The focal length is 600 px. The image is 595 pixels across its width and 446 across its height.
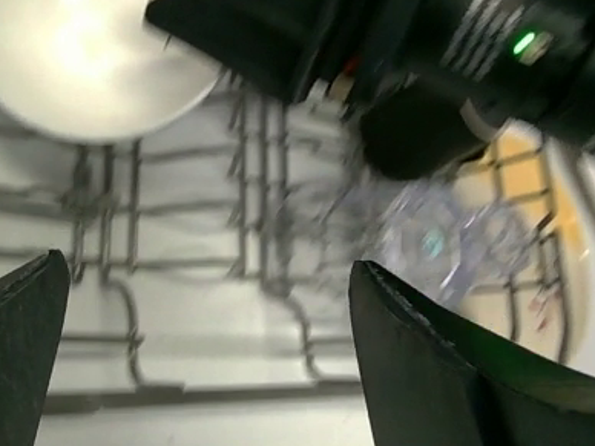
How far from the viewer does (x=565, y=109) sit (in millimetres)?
212

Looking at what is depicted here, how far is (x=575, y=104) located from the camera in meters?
0.209

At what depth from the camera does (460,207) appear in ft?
1.081

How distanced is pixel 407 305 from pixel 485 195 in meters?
0.429

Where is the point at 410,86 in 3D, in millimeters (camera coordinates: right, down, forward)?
(74, -91, 404)

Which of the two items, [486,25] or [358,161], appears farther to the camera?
[358,161]

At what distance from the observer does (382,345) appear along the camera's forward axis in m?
0.123

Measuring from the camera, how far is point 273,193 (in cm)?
37.6

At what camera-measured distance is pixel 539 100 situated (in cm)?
21.4

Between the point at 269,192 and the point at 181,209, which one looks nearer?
the point at 181,209

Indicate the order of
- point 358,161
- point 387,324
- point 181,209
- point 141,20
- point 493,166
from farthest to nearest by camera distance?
1. point 493,166
2. point 358,161
3. point 181,209
4. point 141,20
5. point 387,324

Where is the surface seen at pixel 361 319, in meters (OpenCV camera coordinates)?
(0.014, 0.022, 0.143)

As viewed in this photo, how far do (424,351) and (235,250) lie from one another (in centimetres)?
25.9

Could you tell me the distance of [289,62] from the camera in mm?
220

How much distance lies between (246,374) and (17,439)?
0.232 metres

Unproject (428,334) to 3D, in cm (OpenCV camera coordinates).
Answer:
(2.1, 1.8, 9.9)

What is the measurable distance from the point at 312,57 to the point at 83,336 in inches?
6.83

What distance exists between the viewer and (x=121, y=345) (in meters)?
0.295

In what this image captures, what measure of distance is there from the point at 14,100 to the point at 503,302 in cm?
41.1

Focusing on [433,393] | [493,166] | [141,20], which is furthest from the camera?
[493,166]

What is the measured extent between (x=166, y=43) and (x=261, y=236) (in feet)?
0.444

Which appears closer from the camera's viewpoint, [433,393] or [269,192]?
[433,393]

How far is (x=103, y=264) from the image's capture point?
0.960 ft
